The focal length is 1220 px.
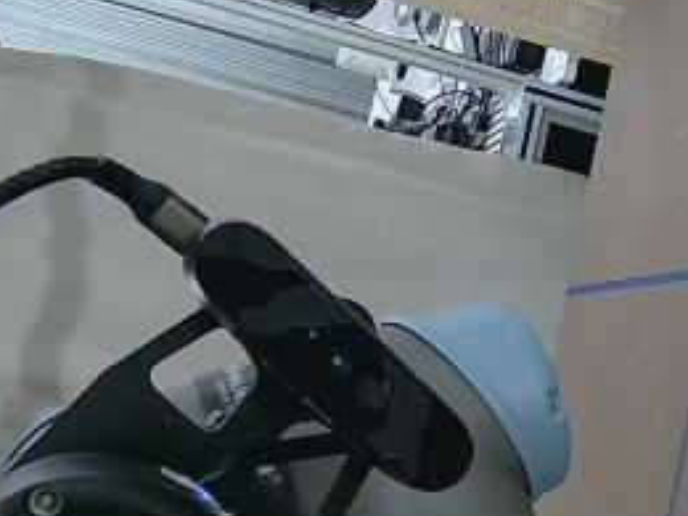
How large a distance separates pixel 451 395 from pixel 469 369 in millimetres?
17

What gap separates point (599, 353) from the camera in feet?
4.021

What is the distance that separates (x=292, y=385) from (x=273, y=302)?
0.022 m

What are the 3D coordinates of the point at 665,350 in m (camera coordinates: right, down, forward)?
(0.284, 0.081, 1.057)

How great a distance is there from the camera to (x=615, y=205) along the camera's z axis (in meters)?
1.291

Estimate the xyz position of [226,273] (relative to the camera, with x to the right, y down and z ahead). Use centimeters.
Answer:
(-2.9, 0.4, 30.6)

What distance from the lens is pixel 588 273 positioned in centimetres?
131.6

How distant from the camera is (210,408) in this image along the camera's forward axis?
1.056 ft

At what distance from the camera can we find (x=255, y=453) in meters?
0.322

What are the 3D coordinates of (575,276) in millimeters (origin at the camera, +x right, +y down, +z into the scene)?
(261, 20, 1368)

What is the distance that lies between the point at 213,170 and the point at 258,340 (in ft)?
5.315

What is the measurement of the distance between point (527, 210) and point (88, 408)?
167.0cm

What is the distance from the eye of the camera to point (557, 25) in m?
1.960

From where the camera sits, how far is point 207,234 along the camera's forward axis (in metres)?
0.303

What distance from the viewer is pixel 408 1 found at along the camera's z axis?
196.3cm

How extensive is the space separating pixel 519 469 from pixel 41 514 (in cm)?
17.7

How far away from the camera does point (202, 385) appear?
0.322 m
